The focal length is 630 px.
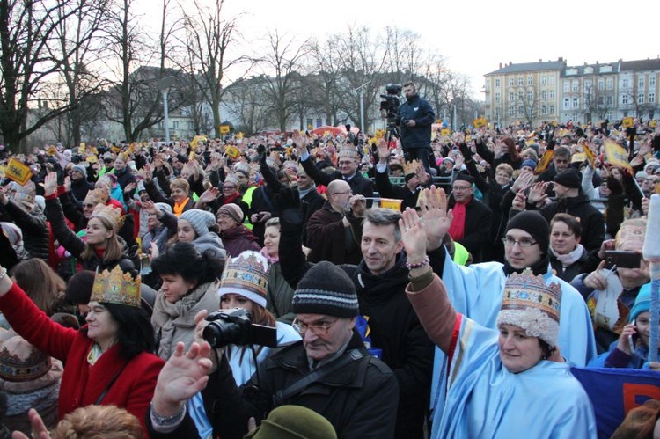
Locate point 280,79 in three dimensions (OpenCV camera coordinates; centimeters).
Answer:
(-441, -1242, 5575)

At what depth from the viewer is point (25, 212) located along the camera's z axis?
20.2 ft

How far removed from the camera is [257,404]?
8.64ft

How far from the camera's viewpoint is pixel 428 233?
3.47m

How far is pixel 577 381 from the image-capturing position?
8.76ft

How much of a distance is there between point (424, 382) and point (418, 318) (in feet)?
1.29

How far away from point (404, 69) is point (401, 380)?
71759 mm

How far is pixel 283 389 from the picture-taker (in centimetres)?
265

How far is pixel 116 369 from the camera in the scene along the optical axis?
10.1 ft

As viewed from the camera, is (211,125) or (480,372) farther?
(211,125)

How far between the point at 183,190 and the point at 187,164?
1.58m

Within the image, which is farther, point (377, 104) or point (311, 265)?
point (377, 104)

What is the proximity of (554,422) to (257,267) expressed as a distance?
1748mm

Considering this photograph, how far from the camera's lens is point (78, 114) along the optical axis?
3169 cm

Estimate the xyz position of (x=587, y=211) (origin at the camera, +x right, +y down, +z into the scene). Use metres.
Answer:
(2.59, -0.08, 6.31)

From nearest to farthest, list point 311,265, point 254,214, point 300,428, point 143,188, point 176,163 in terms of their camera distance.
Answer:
point 300,428, point 311,265, point 254,214, point 143,188, point 176,163

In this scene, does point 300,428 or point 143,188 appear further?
point 143,188

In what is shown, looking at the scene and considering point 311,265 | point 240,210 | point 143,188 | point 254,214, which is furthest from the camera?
point 143,188

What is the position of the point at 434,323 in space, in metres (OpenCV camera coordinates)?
(0.49, 0.48, 2.93)

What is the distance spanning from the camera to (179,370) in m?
2.18

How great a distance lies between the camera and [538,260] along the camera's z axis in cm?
384

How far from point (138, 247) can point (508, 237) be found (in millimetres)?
4375

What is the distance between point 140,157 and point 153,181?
3.53 m
